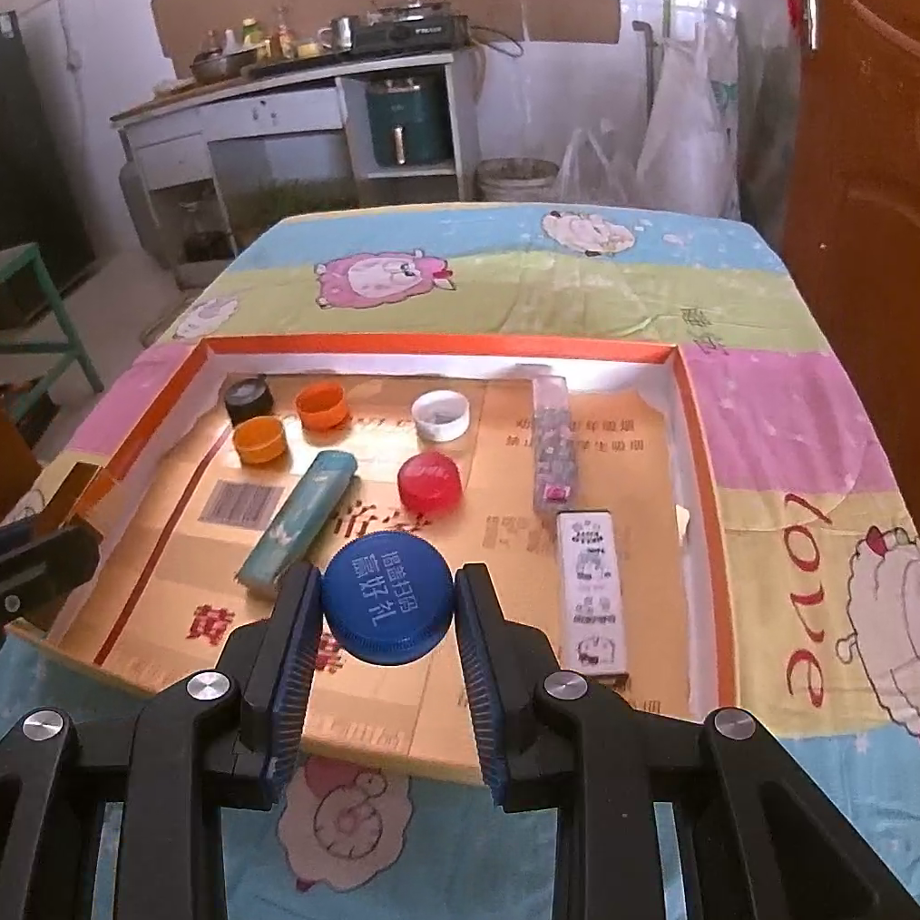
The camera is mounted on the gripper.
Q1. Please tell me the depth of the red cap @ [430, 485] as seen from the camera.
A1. approx. 25.7 cm

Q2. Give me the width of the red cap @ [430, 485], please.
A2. approx. 2.9 cm

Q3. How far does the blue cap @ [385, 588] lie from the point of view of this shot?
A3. approx. 11.6 cm

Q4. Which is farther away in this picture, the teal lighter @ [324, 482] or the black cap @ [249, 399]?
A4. the black cap

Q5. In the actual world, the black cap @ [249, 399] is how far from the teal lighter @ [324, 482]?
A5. approx. 9.6 cm

